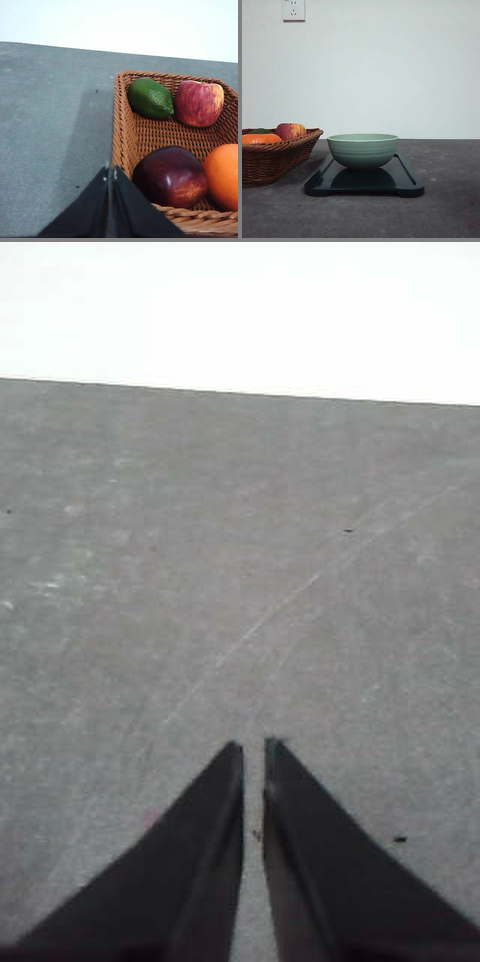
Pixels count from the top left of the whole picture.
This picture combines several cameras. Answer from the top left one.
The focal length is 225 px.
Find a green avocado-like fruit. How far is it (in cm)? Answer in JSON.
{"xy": [150, 98], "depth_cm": 34.6}
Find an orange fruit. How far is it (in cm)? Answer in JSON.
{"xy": [235, 177], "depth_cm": 20.5}
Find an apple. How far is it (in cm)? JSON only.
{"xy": [198, 103], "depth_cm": 32.4}
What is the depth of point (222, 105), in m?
0.338
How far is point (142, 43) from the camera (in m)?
0.693
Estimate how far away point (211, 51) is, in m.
0.704
